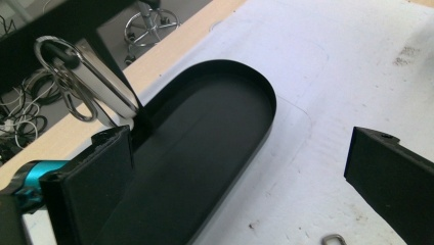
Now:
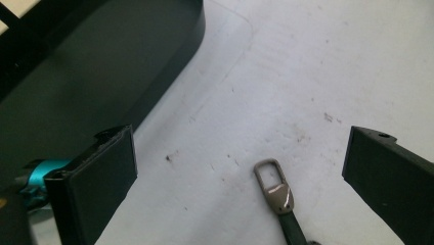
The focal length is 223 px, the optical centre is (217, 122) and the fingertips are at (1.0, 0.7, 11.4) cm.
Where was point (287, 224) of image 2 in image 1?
out of view
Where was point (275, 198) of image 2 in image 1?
out of view
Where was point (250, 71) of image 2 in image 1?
[312, 156]
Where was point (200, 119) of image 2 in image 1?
[274, 195]
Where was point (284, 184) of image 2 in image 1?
out of view
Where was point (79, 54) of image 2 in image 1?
[176, 133]
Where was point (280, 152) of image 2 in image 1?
[343, 228]
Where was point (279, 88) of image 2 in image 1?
[337, 172]
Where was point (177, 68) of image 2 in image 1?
[255, 151]
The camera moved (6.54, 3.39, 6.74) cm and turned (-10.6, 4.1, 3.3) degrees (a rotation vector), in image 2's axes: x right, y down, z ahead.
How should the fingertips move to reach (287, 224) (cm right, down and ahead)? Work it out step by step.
Match in image 1: out of view, so can't triangulate
Estimated depth ≈ 16.1 cm
Right of the camera = (x - centre x) * depth / focal length = (287 - 217) * 16.1 / 223 = 5.1 cm
Down from the camera = (y - centre y) * depth / focal length = (224 - 122) * 16.1 / 223 = 7.4 cm
From the fingertips = (right, down, depth) - fingertips = (5.1, 7.4, 16.1) - (1.0, 0.7, 11.4) = (4.1, 6.7, 4.7) cm
Would closing now pinch that exact spot? no
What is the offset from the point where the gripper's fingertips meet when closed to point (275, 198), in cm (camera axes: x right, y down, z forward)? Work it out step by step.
Match in image 1: out of view, so can't triangulate
Estimated depth ≈ 16.8 cm
Right of the camera = (x - centre x) * depth / focal length = (275 - 217) * 16.8 / 223 = 4.4 cm
Down from the camera = (y - centre y) * depth / focal length = (198 - 122) * 16.8 / 223 = 5.7 cm
From the fingertips = (right, down, depth) - fingertips = (4.4, 5.7, 16.8) - (1.0, 0.7, 11.4) = (3.4, 5.0, 5.4) cm
Would closing now pinch that exact spot? no
